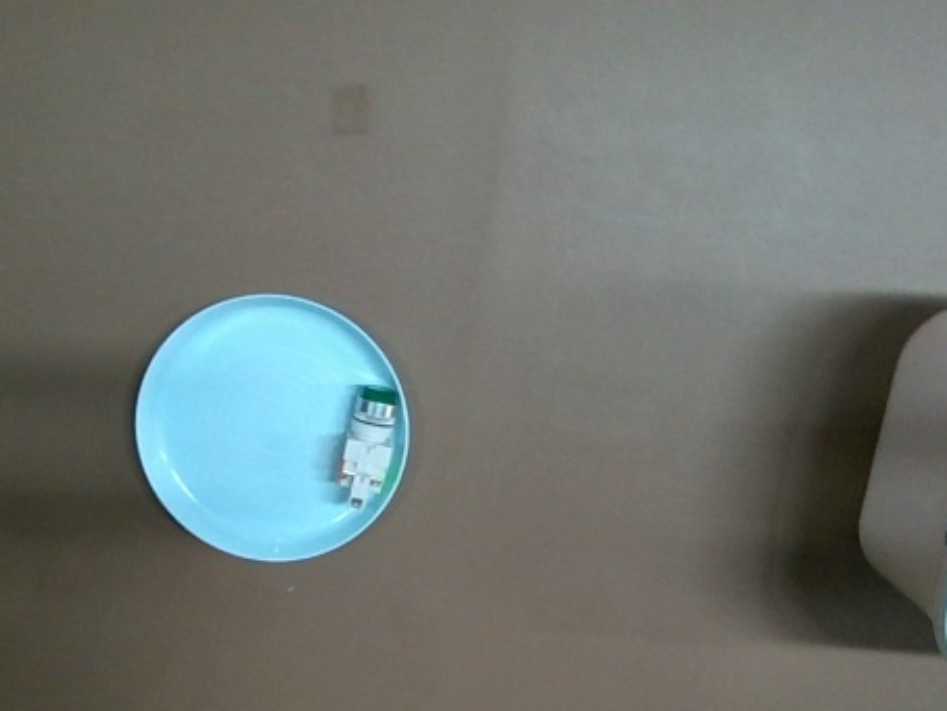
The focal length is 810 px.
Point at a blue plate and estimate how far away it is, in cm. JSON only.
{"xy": [249, 387], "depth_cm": 55.6}
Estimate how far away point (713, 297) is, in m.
0.540
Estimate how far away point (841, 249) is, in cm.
53.1
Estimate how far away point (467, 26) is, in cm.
50.1
